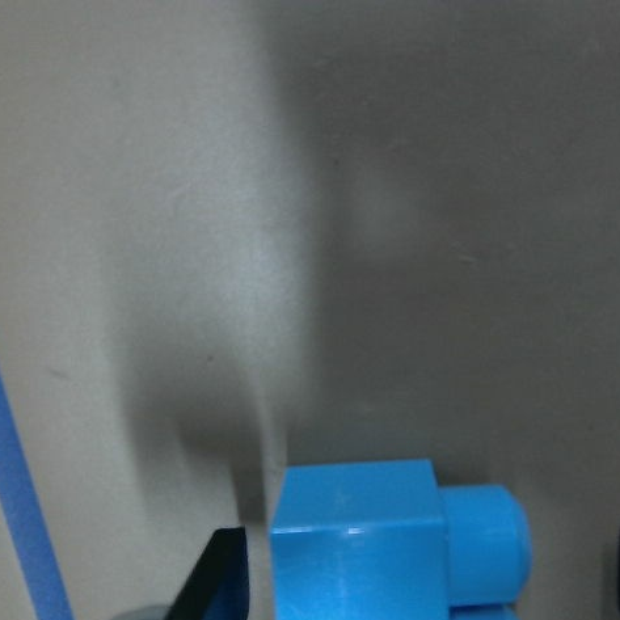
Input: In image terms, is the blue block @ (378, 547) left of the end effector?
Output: yep
